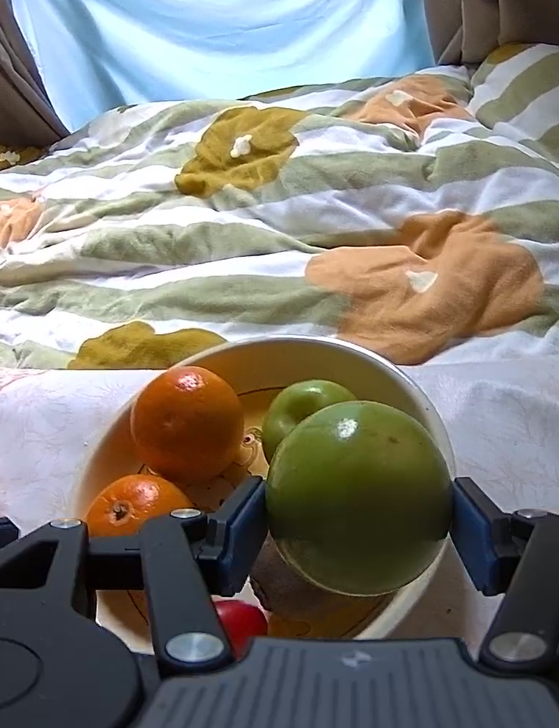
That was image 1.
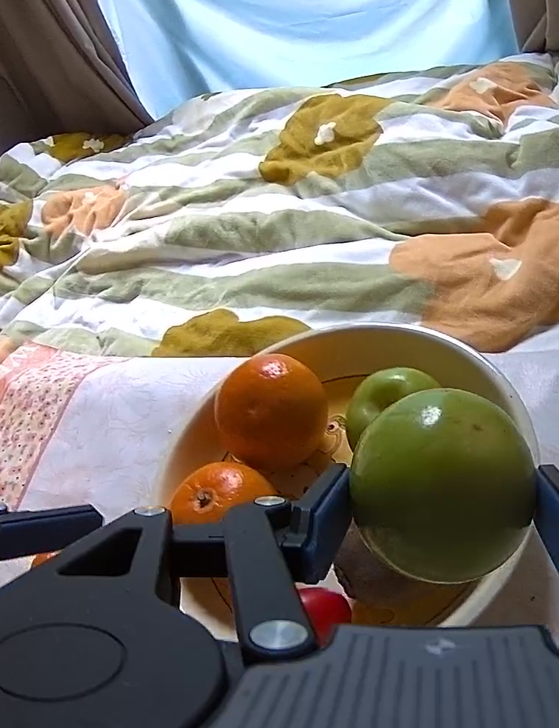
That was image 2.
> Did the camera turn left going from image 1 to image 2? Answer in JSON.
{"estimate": "yes"}
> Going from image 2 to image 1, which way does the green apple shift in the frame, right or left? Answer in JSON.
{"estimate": "left"}
